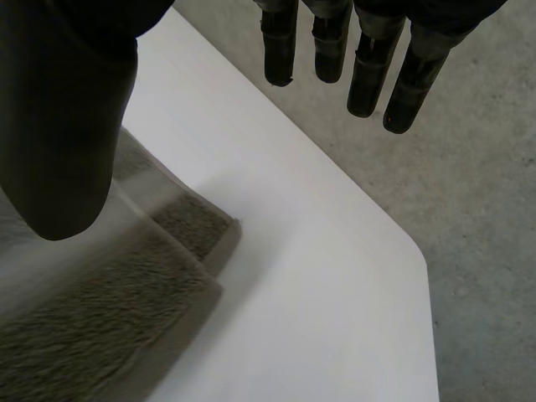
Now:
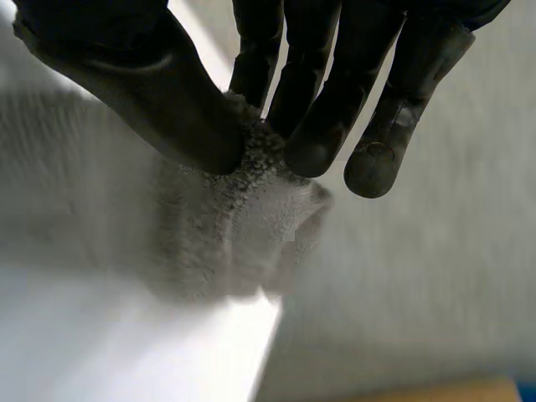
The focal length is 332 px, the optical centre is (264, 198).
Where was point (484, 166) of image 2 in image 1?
out of view
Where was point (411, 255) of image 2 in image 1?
out of view
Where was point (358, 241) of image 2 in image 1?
[484, 297]
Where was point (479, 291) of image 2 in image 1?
out of view
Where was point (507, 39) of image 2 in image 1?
out of view
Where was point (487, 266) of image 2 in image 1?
out of view
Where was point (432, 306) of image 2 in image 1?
out of view
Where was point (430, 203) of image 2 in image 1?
out of view
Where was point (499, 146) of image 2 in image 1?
out of view
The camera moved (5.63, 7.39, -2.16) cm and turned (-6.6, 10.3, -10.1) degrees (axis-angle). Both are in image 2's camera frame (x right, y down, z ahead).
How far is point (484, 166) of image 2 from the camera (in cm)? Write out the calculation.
In image 1: out of view, so can't triangulate
Depth ~ 55.6 cm
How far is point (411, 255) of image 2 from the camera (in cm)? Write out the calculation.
In image 1: out of view, so can't triangulate
Depth ~ 67.0 cm
